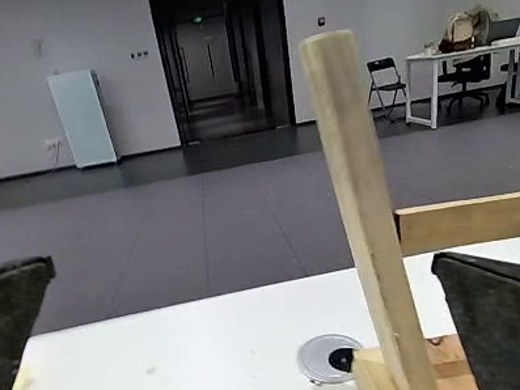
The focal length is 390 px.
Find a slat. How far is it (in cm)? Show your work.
Position in the image: (452, 224)
Edge pixels: (491, 197), (498, 238)
Size in pixels = sqrt((498 - 491)^2 + (238 - 197)^2) = 42 px
True size ≈ 2.4 cm
Distance = focal length * true size / size in pixels = 390 * 2.4 / 42 = 22.3 cm
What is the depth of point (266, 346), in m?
0.386
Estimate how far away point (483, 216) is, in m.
0.218
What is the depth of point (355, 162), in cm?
19.3
